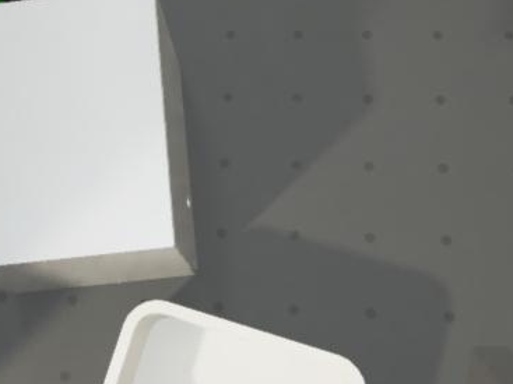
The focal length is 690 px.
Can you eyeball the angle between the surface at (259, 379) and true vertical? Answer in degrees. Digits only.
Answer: 90
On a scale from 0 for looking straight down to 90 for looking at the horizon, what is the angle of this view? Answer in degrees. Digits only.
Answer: 14
